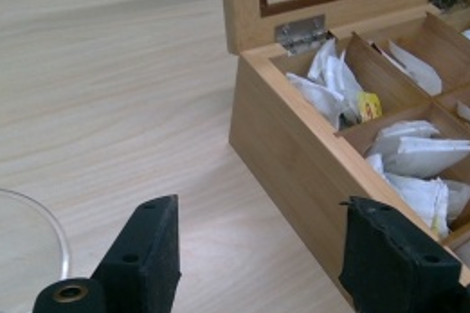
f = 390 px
Question: How far away from the viewer does the white tea bag near (422, 69) sit in metres? No need to be exact. Just the number.
Answer: 0.26

Question: which is nearer, the box or the metal hinge near (301, 35)
Answer: box

Question: For a two-finger grasp, how wide is the metal hinge near (301, 35) in metres? No need to be exact. Just the number.
Answer: 0.02

Question: Now find how far the white tea bag near (422, 69) is from the box near (301, 155). Report lengths in metres. No need to be exact. Just the number.
Answer: 0.12

